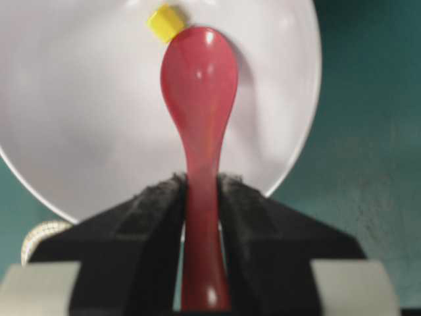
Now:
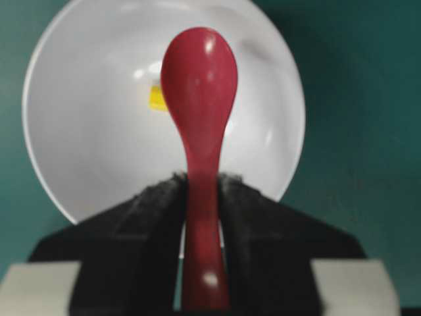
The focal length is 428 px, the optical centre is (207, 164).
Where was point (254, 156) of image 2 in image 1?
[263, 105]
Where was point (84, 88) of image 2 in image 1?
[48, 35]
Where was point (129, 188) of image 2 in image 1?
[119, 150]
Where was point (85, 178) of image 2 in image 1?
[64, 143]
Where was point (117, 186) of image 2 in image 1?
[105, 149]
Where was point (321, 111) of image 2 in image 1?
[350, 38]
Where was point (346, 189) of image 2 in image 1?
[385, 136]
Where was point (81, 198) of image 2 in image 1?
[60, 169]
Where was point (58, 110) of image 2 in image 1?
[18, 67]
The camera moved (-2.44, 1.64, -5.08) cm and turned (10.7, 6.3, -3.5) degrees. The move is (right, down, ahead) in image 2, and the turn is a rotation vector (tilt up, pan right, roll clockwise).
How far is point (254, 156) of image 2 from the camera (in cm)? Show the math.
In image 1: (263, 105)
Lens distortion: small
Corrected for the turn = (263, 105) rotated by (-10.7, -6.3, 3.5) degrees = (216, 188)
Disparity in x = 216 - 254 = -38 px
Pixels from centre = 216 - 207 = 9 px
Depth = (focal length * move right - pixels from centre * move ahead) / disparity = (428 * (-2.44) - 9 * (-5.08)) / (-38) = (-1044.32 - (-45.72)) / (-38) = -998.6 / (-38) = 26.3 cm
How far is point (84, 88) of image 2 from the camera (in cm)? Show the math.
In image 1: (48, 35)
Lens distortion: small
Corrected for the turn = (48, 35) rotated by (-10.7, -6.3, 3.5) degrees = (6, 104)
Disparity in x = 6 - 84 = -78 px
Pixels from centre = 6 - 207 = -201 px
Depth = (focal length * move right - pixels from centre * move ahead) / disparity = (428 * (-2.44) - (-201) * (-5.08)) / (-78) = (-1044.32 - 1021.08) / (-78) = -2065.4 / (-78) = 26.5 cm
